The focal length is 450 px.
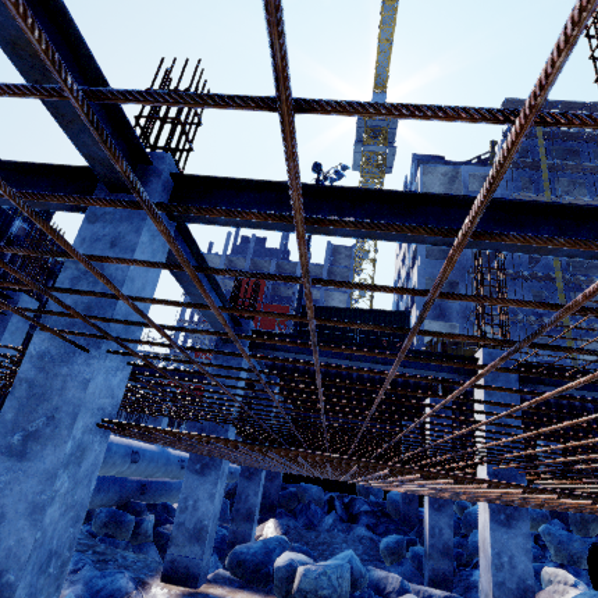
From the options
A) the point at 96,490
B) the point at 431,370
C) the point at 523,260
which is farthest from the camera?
the point at 523,260

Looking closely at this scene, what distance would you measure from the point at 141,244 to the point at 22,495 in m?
2.05

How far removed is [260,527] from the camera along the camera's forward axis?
613 inches

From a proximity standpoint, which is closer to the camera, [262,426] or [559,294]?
[262,426]

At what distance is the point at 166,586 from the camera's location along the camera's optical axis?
7.30 m

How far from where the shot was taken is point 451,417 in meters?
4.13

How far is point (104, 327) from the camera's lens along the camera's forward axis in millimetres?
3633

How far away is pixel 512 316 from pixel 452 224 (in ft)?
116

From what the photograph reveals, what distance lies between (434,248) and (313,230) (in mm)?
41556

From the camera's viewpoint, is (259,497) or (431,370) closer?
(431,370)

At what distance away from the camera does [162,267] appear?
1.82 metres

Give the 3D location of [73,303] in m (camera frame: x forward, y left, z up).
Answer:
(3.73, 1.89, -0.02)

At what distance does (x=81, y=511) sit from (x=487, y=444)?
162 inches

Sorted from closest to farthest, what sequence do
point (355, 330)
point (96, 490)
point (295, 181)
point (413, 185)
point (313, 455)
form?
1. point (295, 181)
2. point (313, 455)
3. point (96, 490)
4. point (355, 330)
5. point (413, 185)

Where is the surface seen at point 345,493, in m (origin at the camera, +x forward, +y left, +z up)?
(19.18, -1.90, -7.80)

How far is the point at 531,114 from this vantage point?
2.56 ft

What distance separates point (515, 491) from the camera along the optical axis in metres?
3.40

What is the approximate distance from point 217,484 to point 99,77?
6667 millimetres

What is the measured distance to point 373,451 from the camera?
347 inches

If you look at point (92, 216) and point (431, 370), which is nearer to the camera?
point (92, 216)

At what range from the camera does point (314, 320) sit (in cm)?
207

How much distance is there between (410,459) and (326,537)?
7.13 m

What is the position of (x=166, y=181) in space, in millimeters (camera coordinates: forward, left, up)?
(4282, 1313, 1179)
